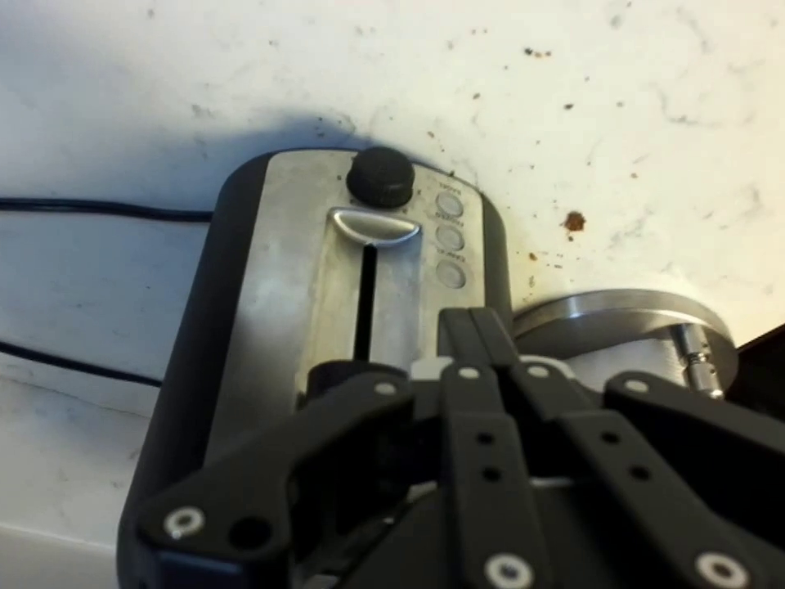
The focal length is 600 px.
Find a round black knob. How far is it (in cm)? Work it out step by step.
Pixel: (380, 177)
Opposite edges: (348, 173), (413, 182)
Apparent size = √((413 − 348)² + (182 − 173)²) = 66 px
Physical size ≈ 2.6 cm
Distance = focal length × physical size ÷ apparent size = 600 × 2.6 ÷ 66 = 23.6 cm
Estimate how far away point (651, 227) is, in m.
0.311
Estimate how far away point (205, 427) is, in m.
0.183
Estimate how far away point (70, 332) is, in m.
0.418
